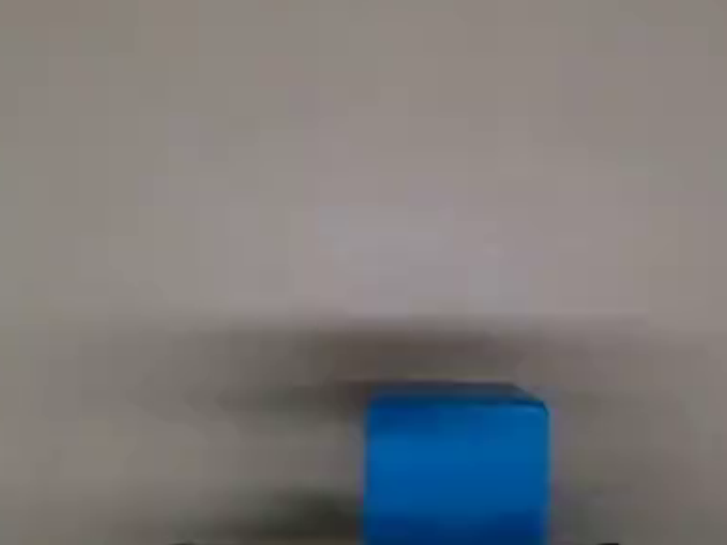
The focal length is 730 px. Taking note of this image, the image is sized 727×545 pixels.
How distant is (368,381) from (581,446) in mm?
75

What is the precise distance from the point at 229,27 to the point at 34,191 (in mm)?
82

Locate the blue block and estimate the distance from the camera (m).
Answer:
[454,480], 0.185 m

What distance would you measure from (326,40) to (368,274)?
0.254 ft

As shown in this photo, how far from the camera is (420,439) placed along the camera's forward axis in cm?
18.6

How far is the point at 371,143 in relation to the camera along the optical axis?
0.243 meters

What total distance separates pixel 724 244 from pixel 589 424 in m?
0.076

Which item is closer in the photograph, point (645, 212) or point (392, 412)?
point (392, 412)

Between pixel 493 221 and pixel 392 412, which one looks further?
pixel 493 221

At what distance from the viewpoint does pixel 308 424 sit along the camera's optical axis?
0.240 m

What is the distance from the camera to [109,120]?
248 millimetres

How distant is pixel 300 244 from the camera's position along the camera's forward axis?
0.796 feet

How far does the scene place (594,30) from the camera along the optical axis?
24.1 cm

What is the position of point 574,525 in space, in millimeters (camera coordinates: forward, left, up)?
(233, -71, -85)

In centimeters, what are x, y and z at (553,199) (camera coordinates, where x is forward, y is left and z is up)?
(23.9, -6.3, 2.4)

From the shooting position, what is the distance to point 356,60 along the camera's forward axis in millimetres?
244

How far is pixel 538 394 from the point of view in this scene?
0.236 m
